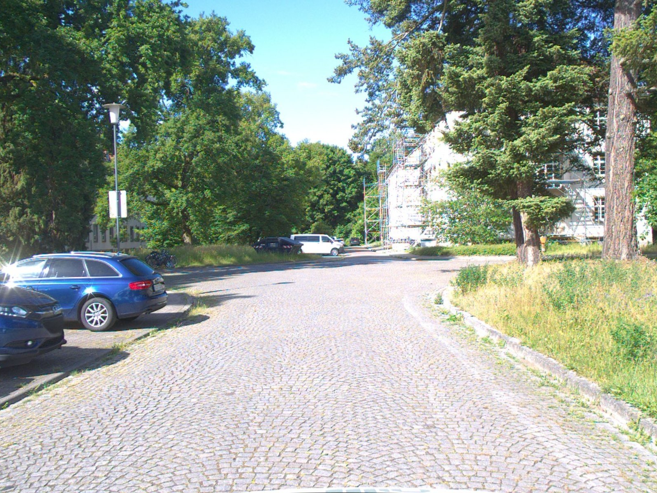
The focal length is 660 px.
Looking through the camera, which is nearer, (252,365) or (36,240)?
(252,365)

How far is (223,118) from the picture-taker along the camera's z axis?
6267 centimetres

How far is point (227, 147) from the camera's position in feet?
204

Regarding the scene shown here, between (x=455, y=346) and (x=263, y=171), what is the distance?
6879 centimetres

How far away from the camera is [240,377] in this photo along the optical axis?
785cm

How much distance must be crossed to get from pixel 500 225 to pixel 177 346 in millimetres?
47234

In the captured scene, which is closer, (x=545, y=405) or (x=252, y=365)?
(x=545, y=405)

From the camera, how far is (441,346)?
9664mm

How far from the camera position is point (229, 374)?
8.13 meters

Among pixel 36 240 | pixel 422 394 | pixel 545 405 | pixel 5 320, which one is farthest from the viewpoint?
pixel 36 240

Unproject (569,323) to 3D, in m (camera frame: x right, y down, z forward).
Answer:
(3.39, 1.03, 9.26)

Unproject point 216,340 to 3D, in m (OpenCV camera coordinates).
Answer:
(-1.88, 1.51, 11.21)

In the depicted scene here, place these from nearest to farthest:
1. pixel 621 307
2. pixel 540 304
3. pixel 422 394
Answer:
pixel 422 394
pixel 621 307
pixel 540 304

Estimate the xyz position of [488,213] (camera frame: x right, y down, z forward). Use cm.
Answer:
(1174, -229, 4860)

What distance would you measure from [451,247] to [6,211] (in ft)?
102

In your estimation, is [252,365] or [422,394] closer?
[422,394]

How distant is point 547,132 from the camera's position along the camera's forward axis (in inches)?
707

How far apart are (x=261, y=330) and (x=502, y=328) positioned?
4288 millimetres

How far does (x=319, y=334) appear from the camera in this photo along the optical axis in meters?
11.1

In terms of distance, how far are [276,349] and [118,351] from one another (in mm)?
2739

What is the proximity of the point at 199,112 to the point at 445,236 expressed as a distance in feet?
86.4

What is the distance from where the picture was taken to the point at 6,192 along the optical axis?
4466 centimetres

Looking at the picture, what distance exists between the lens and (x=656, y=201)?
18.7 m
